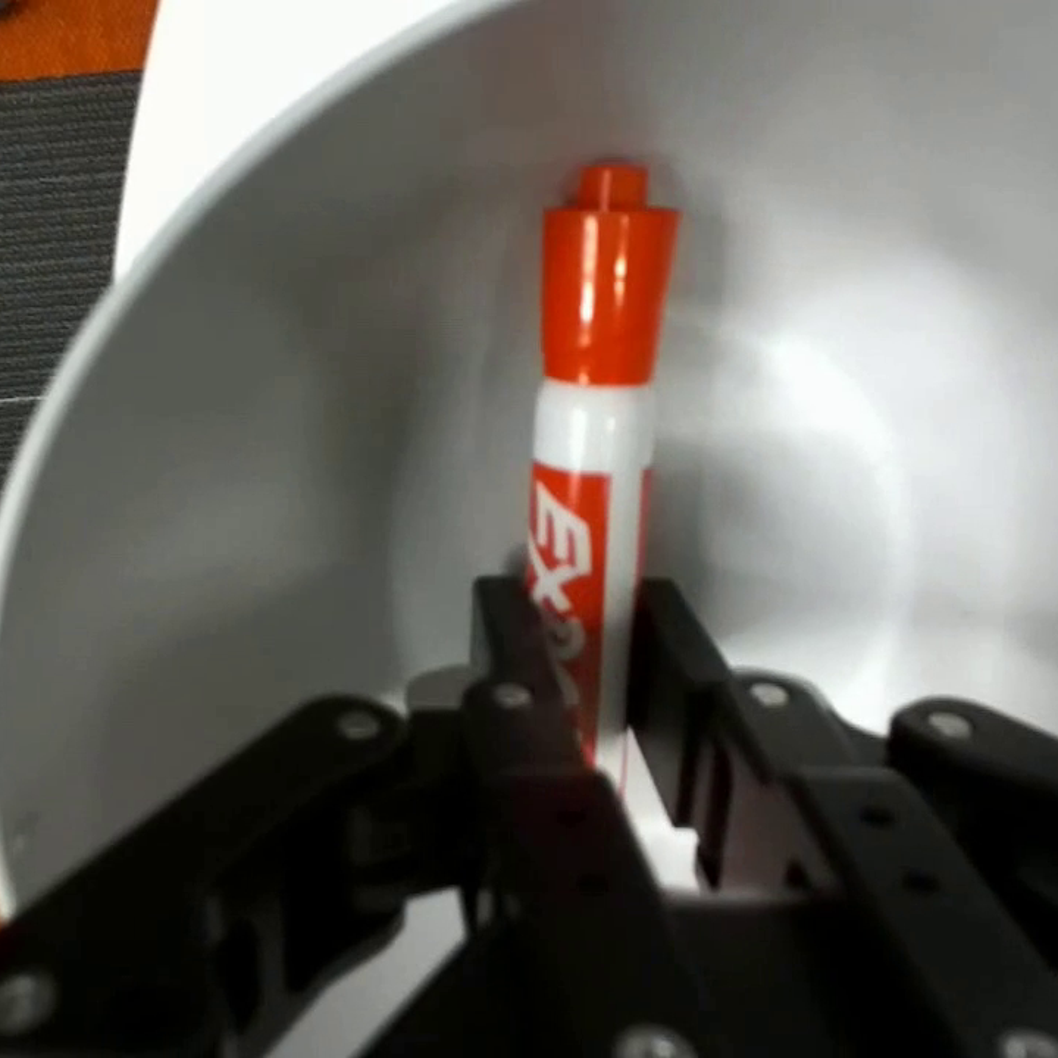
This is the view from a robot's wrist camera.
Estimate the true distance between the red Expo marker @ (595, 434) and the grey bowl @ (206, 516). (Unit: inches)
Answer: The direct distance between the red Expo marker @ (595, 434) and the grey bowl @ (206, 516) works out to 2 inches.
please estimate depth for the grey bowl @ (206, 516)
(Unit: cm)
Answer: Seen from the camera, the grey bowl @ (206, 516) lies at a depth of 13 centimetres.
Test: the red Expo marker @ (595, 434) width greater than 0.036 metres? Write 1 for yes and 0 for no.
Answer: 0
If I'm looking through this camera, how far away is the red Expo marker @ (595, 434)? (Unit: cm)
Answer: Along the camera's viewing axis, the red Expo marker @ (595, 434) is 15 centimetres out.
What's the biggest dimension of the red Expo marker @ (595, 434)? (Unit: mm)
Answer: The actual length of the red Expo marker @ (595, 434) is close to 69 millimetres.
